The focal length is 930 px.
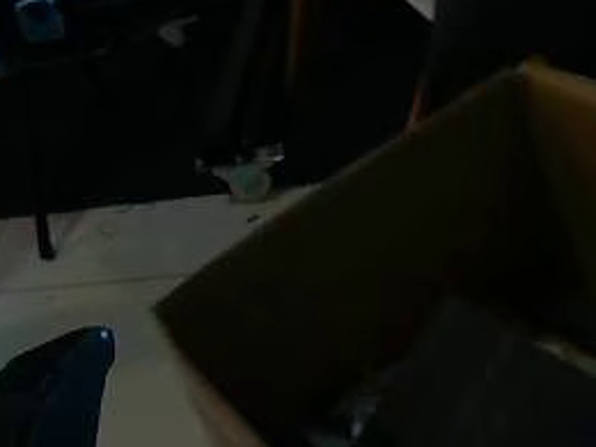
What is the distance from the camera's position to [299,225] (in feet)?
1.76

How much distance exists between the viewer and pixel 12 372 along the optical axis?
95 millimetres

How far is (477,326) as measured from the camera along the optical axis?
460 mm

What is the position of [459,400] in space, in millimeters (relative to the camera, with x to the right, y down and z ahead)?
(77, 84, 446)

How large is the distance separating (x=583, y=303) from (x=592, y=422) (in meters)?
0.27

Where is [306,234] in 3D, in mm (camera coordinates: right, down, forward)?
(4, 6, 542)

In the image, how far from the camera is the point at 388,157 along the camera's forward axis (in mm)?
555

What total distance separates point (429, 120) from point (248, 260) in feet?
0.47

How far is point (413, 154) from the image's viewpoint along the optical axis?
567mm

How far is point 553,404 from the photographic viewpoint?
15.94 inches

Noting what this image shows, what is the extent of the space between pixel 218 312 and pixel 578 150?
0.25 m

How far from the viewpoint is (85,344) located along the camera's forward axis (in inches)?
4.12

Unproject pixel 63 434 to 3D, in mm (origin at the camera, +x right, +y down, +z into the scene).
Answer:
(-24, 21, 93)

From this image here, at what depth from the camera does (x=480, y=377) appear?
0.44 metres

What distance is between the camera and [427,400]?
1.509 feet
